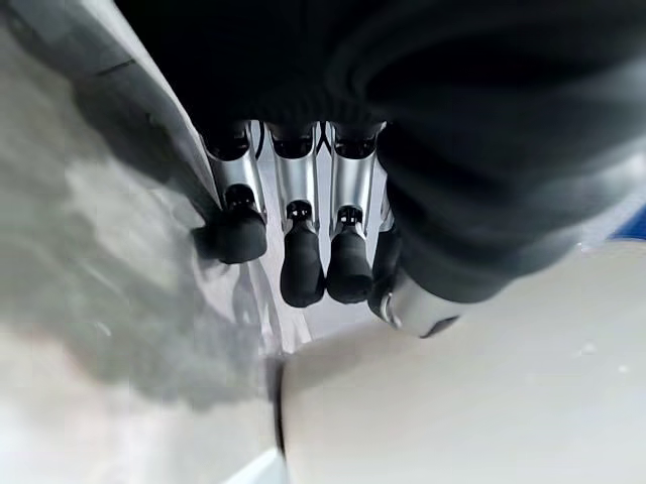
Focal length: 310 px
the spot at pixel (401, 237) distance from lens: 3 inches
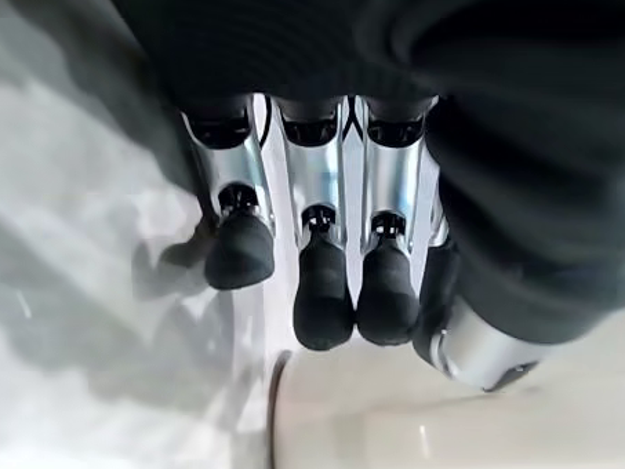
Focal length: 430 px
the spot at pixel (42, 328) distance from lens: 3 inches
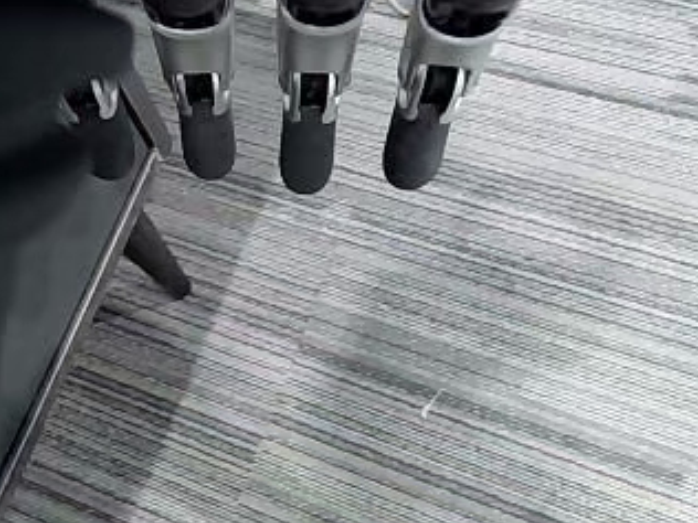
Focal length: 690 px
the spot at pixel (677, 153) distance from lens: 27 inches
